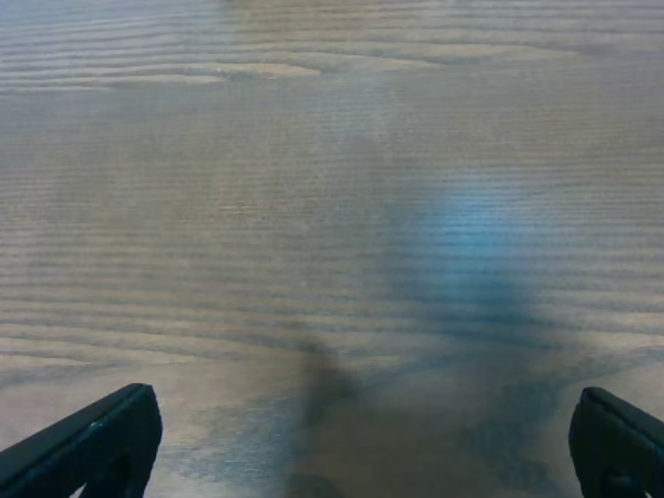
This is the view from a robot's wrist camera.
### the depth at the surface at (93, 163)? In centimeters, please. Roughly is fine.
27 centimeters

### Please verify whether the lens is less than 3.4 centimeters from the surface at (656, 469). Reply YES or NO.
NO

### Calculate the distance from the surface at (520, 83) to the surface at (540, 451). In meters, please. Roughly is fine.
0.20 meters

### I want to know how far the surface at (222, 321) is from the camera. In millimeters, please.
207 millimeters

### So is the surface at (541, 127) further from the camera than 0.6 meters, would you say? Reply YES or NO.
NO

